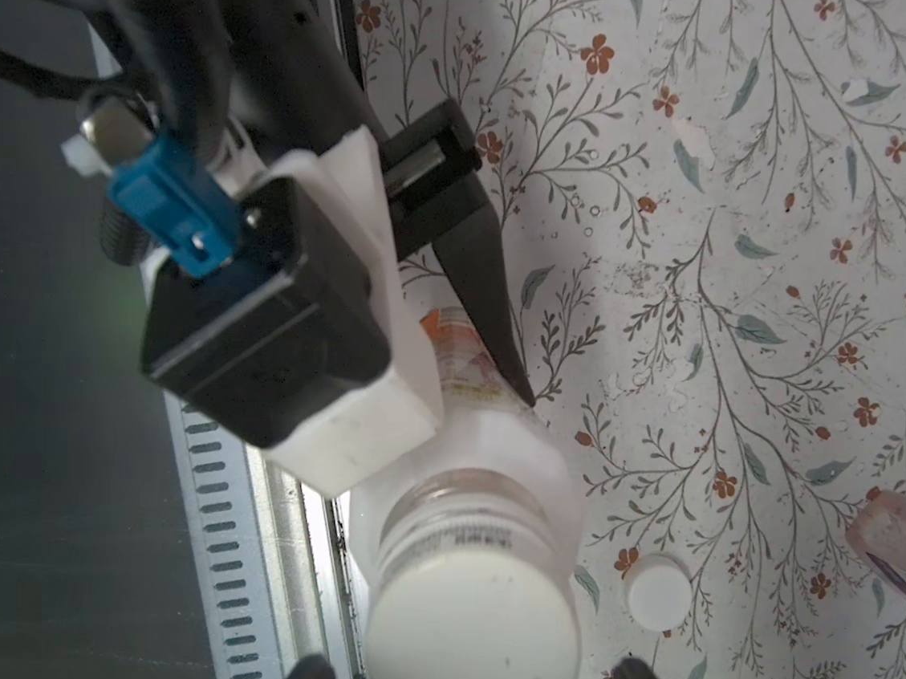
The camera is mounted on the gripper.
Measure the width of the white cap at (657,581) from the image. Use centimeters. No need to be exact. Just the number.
4

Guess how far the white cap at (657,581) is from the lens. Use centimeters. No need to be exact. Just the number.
32

